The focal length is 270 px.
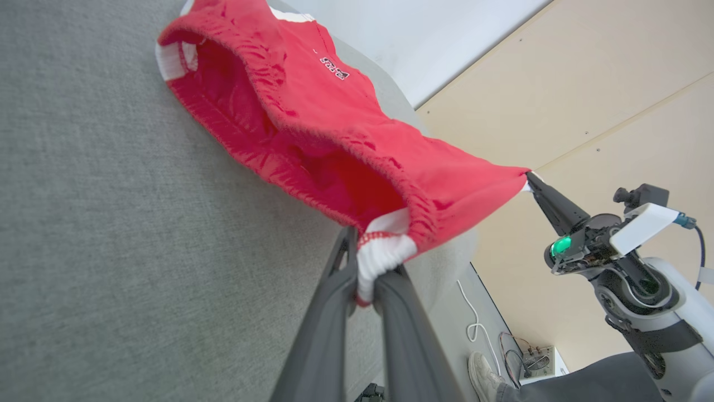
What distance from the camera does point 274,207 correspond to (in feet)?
0.545

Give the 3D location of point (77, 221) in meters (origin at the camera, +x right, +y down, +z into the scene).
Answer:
(-0.106, 0.011, 0.101)

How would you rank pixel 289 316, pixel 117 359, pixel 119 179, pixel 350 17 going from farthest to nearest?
1. pixel 350 17
2. pixel 289 316
3. pixel 119 179
4. pixel 117 359

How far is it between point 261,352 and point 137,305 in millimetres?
56

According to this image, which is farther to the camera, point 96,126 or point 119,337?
point 96,126

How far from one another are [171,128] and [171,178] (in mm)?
31

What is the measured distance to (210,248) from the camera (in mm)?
130

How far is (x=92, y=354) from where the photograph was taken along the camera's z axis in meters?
0.088

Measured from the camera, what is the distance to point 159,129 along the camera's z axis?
139mm

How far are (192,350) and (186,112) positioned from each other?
0.123 meters

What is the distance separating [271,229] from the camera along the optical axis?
15.8 cm

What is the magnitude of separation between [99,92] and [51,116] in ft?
0.080

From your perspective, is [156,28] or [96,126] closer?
[96,126]

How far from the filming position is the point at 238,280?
133 millimetres

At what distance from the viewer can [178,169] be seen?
5.38 inches

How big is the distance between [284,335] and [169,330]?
52 millimetres

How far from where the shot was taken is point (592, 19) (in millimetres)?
782

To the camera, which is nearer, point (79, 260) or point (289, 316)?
point (79, 260)

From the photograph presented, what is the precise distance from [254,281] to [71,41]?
153mm

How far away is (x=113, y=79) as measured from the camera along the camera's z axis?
13.5cm

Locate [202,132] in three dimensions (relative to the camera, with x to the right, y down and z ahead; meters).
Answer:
(-0.087, -0.035, 0.156)

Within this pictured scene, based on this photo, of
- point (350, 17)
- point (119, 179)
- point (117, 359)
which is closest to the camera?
point (117, 359)

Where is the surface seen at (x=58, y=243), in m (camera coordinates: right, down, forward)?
(-0.107, 0.018, 0.094)
